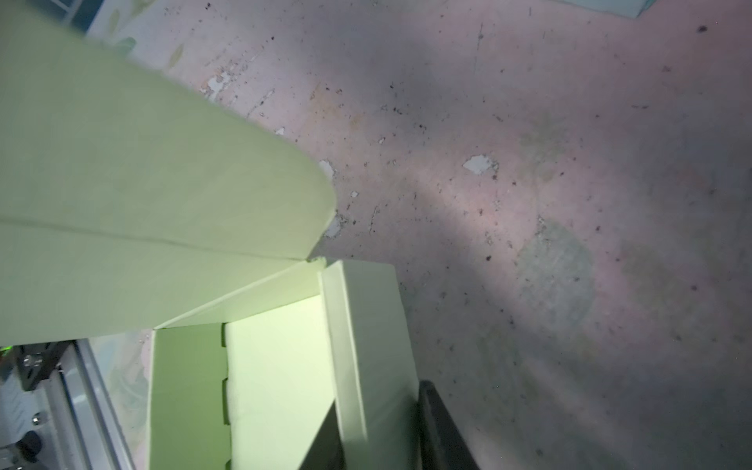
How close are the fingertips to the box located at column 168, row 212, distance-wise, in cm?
Around 8.2 centimetres.
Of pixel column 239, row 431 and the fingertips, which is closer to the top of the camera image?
The fingertips.
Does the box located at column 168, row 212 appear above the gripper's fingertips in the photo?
Yes.
